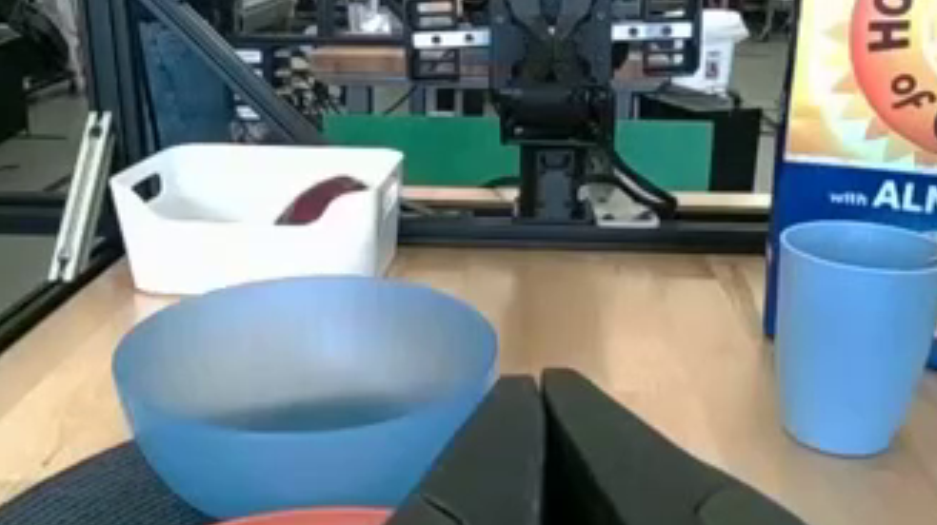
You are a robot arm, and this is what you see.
**Tell me the actual length of the light blue plastic cup at [867, 278]. (in m)**
0.119 m

**what is distance of the light blue plastic cup at [867, 278] to the camera
(in m)**
0.408 m

